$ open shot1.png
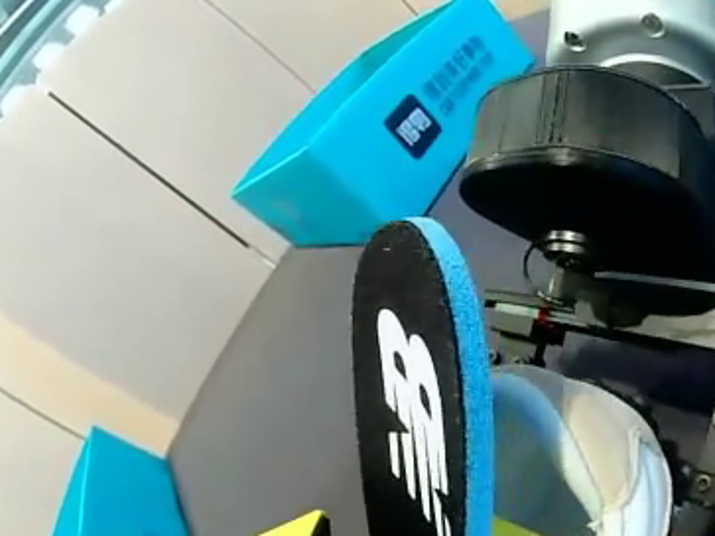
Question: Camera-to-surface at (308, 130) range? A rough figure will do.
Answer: 672 millimetres

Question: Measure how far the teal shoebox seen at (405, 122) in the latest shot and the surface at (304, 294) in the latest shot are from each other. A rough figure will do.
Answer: 246 millimetres

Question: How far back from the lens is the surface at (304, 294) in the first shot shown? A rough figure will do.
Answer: 530 millimetres

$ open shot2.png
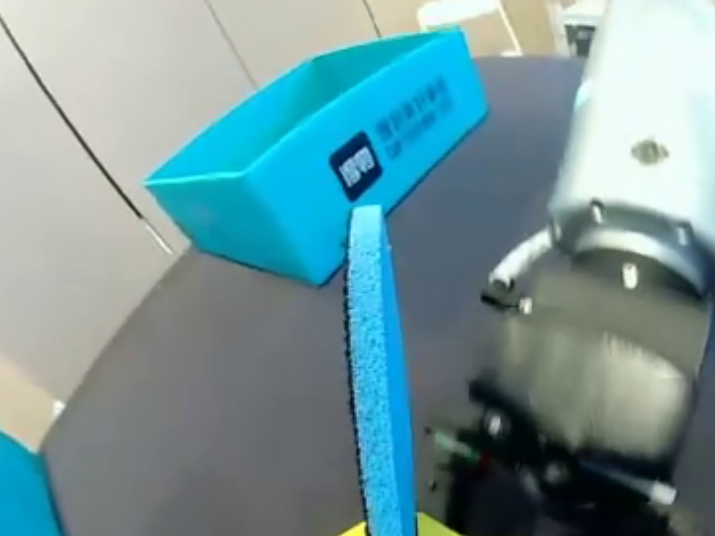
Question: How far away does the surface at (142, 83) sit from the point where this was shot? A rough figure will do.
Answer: 1422 millimetres

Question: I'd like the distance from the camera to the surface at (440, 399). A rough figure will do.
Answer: 269 millimetres

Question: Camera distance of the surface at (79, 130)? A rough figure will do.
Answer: 1283 millimetres

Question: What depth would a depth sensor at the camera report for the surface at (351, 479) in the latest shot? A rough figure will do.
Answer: 250 millimetres

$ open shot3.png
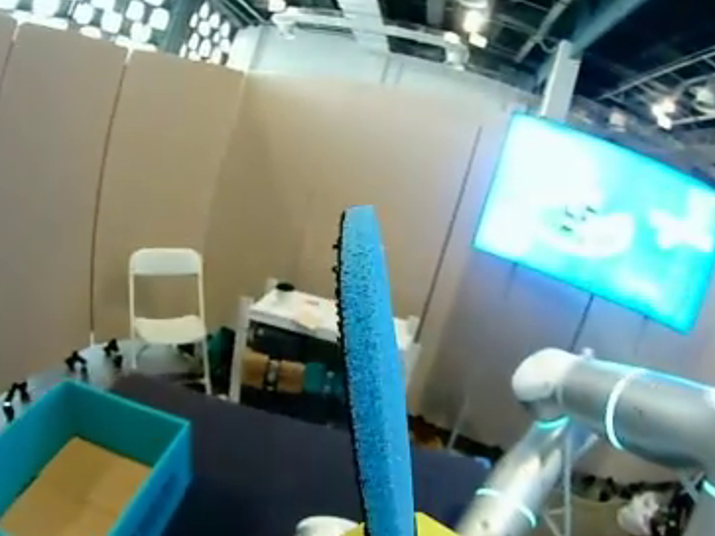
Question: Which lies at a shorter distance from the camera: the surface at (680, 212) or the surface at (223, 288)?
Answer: The surface at (680, 212)

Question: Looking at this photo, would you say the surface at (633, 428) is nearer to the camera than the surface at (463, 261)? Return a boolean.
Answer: True

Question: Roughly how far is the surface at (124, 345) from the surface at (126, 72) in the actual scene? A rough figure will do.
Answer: 1657 millimetres

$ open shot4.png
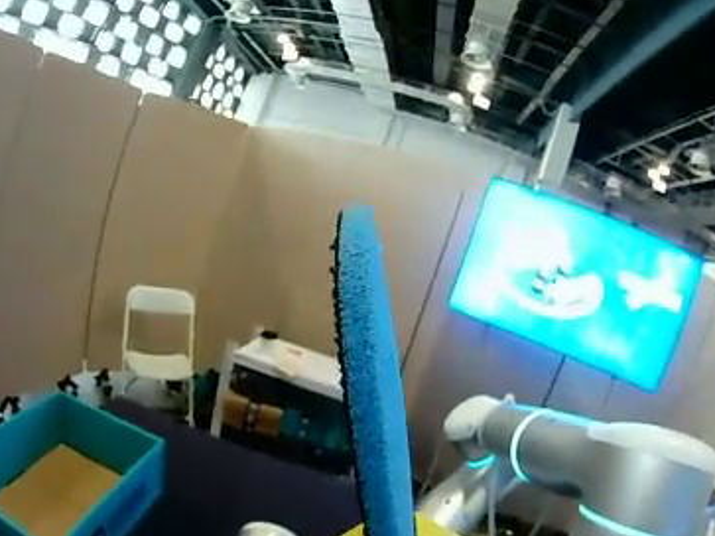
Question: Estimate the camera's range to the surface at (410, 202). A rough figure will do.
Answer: 2292 millimetres

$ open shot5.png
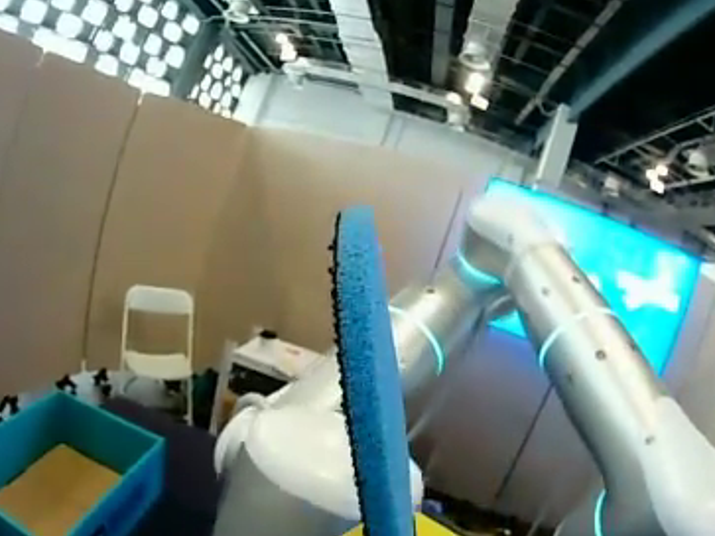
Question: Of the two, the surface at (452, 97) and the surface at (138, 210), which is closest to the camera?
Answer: The surface at (138, 210)

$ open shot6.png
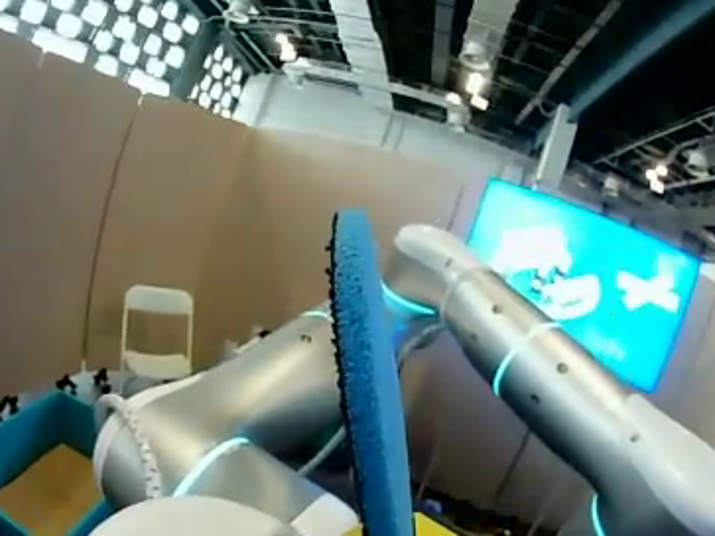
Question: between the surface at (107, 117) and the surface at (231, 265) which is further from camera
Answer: The surface at (231, 265)

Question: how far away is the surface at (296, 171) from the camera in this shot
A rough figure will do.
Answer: 2501 millimetres

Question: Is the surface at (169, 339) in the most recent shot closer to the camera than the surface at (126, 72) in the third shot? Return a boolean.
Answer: False

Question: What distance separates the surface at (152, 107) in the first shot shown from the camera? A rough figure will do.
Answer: 1509 millimetres

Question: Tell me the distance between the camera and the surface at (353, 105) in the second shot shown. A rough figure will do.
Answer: 389 millimetres

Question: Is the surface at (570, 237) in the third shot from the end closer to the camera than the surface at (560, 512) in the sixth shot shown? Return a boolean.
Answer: True

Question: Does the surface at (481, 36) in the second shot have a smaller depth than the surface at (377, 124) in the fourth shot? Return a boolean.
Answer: True

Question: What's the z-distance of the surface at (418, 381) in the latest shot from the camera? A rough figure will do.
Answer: 2219 millimetres

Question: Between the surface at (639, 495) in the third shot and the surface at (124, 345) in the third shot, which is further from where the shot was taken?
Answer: The surface at (124, 345) in the third shot

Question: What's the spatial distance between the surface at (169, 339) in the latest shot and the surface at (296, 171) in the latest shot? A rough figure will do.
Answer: 1294 millimetres

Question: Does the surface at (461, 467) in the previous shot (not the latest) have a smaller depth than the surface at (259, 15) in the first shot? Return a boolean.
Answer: False

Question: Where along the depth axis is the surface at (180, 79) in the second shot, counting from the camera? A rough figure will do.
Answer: 1541 millimetres

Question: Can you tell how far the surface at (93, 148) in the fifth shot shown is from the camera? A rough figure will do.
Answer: 1897 millimetres

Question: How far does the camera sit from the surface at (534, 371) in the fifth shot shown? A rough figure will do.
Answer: 1990 millimetres

